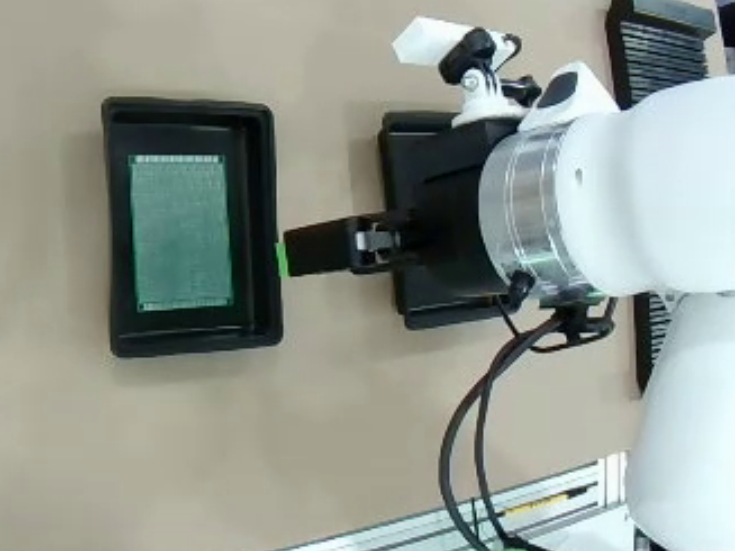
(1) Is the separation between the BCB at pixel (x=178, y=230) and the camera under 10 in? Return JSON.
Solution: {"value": false}
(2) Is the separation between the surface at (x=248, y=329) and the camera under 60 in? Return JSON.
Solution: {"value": true}
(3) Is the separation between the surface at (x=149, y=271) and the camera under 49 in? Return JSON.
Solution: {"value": true}
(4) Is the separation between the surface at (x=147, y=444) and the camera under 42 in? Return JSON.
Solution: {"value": true}
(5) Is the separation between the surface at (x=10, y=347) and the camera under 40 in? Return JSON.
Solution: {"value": true}
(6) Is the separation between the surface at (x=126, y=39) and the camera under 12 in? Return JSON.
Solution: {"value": false}
